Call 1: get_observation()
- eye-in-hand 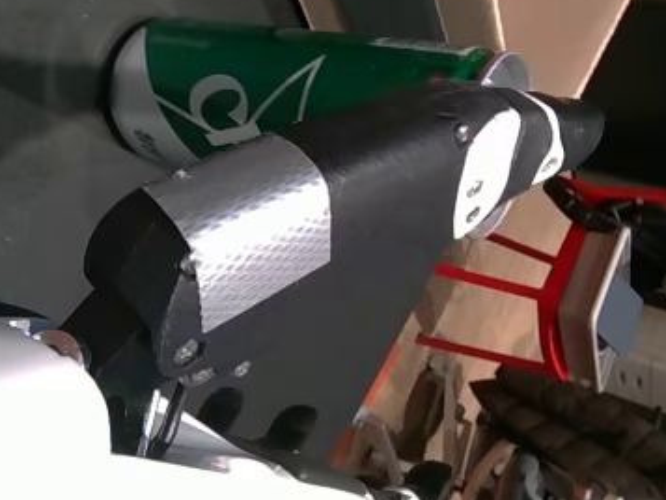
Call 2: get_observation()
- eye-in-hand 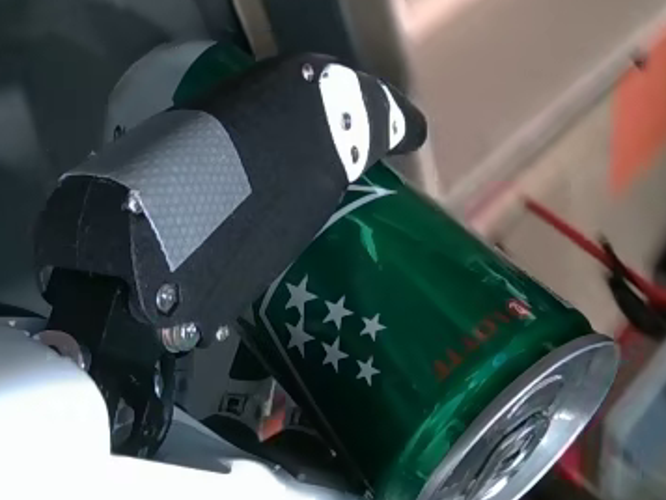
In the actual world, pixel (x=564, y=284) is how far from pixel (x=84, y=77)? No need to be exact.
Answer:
9 ft
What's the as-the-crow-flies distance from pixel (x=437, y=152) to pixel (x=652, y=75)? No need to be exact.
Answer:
8 ft
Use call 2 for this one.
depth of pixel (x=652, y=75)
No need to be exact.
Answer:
8 ft
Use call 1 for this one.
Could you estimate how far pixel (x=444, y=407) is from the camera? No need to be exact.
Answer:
9 ft
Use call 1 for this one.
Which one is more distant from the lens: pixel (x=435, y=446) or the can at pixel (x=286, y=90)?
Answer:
pixel (x=435, y=446)
